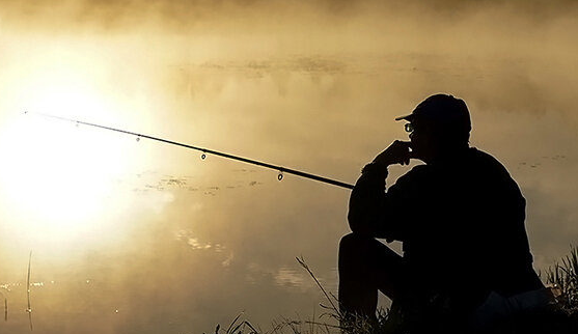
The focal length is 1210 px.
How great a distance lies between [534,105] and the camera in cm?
1712

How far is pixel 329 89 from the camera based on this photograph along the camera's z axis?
60.0 feet

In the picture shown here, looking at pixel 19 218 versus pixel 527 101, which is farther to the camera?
pixel 527 101

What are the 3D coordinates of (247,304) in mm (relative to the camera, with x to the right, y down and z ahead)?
(-256, 847, 7404)

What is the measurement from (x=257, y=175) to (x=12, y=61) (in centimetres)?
1273

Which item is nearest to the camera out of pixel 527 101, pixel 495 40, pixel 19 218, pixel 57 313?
pixel 57 313

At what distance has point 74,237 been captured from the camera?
9065mm

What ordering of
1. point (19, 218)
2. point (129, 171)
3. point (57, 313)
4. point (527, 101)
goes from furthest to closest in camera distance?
point (527, 101), point (129, 171), point (19, 218), point (57, 313)

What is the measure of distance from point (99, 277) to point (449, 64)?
16305mm

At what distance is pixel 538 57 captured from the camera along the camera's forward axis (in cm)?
2613

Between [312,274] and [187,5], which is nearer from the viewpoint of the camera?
[312,274]

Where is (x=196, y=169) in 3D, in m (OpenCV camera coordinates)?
(-0.90, 0.03, 11.68)

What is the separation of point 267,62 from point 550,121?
8.57 meters

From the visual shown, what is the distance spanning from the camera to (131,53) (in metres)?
25.0

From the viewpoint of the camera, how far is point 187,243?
8831 mm

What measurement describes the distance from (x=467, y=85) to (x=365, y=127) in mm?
5628

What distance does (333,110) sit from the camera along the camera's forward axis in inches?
616

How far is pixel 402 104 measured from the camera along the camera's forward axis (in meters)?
16.2

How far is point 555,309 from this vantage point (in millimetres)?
5066

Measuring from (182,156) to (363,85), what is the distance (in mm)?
6776

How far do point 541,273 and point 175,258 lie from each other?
2.49 meters

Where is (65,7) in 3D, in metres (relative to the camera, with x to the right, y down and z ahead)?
(-7.18, -5.12, 38.78)
